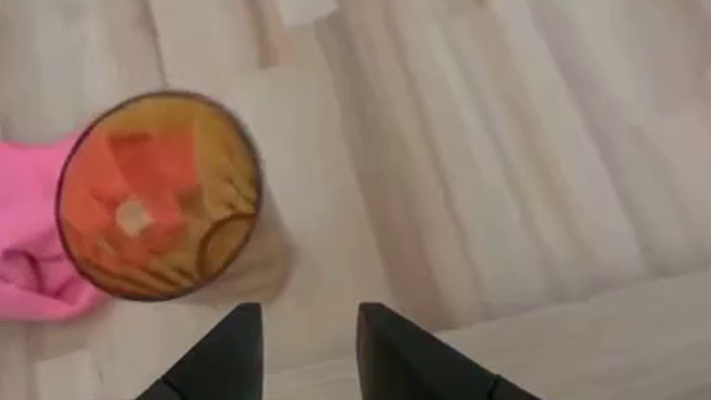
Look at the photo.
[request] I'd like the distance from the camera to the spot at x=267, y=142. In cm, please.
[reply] Roughly 40.6 centimetres from the viewpoint.
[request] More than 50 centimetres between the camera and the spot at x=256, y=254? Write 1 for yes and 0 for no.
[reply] 0
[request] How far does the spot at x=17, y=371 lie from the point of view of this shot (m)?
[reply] I'd say 0.369 metres.
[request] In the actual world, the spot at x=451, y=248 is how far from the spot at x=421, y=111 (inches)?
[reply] ~3.7 inches
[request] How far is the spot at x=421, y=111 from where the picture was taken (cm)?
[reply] Estimated at 40.6 centimetres.
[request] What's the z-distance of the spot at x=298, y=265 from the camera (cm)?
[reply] I'd estimate 38.0 centimetres.
